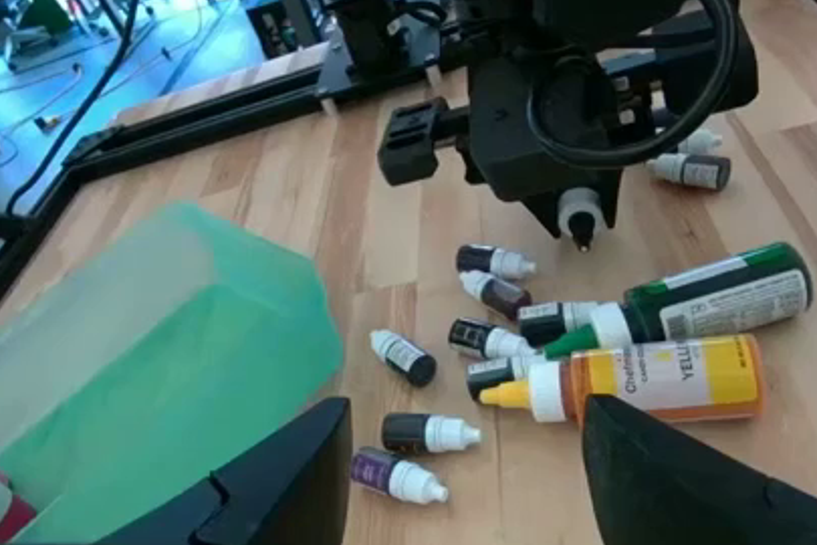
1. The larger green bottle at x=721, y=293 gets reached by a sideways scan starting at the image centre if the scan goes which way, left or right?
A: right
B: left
A: right
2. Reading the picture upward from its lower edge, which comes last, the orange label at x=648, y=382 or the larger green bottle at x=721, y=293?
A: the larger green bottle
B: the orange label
A: the larger green bottle
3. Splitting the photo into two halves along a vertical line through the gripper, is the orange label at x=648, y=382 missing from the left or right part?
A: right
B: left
B: left
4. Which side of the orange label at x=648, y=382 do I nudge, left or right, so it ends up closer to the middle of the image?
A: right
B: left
A: right
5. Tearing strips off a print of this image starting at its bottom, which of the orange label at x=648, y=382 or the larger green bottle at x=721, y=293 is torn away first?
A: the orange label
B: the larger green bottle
A: the orange label
